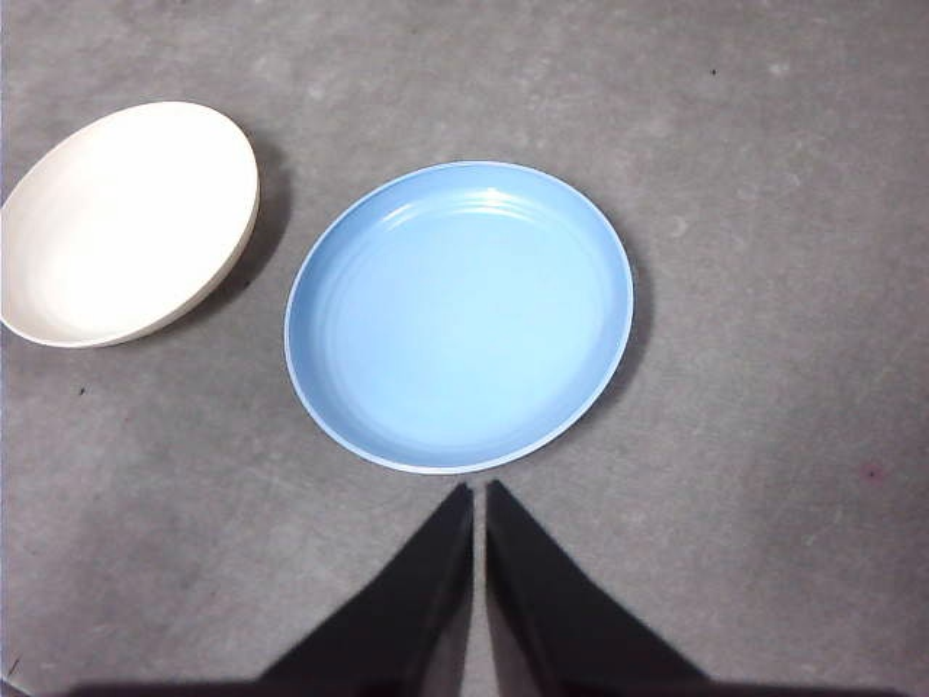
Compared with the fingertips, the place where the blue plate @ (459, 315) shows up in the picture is higher.
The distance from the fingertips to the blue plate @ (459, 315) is 0.27 m.
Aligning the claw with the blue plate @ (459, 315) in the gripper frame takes 0.01 m left and 0.05 m down.
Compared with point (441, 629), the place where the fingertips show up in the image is higher.
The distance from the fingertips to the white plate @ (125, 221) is 0.43 m.
